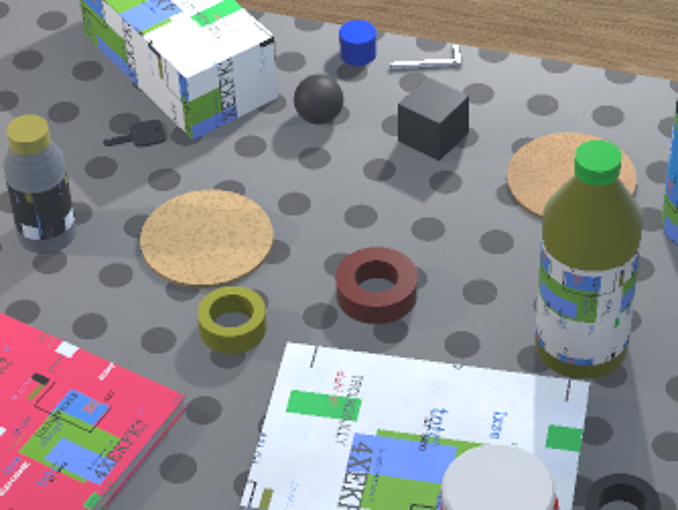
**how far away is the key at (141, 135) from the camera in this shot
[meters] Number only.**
1.6

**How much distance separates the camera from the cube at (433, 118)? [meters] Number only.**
1.5

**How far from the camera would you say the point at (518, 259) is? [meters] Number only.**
1.5

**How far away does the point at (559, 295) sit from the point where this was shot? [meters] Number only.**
1.4

